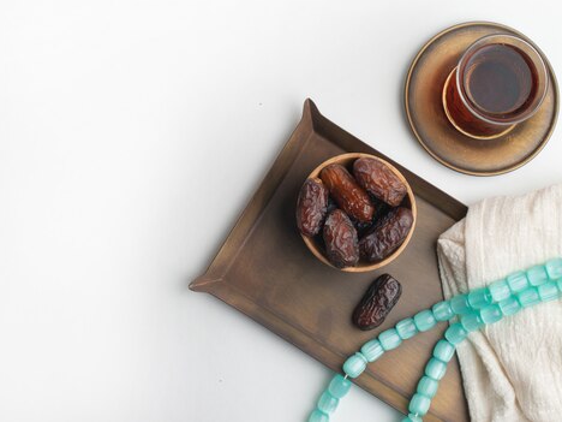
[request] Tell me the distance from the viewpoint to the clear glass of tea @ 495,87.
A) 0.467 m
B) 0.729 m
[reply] B)
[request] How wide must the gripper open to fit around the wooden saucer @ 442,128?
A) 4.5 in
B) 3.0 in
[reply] A)
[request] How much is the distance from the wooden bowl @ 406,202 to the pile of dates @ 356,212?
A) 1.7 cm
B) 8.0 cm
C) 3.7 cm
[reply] C)
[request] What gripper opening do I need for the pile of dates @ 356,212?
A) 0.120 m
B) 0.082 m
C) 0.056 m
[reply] B)
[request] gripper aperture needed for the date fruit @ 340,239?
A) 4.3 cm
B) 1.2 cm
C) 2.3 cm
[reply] C)
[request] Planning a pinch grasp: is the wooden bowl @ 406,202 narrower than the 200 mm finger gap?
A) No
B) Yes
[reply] B)
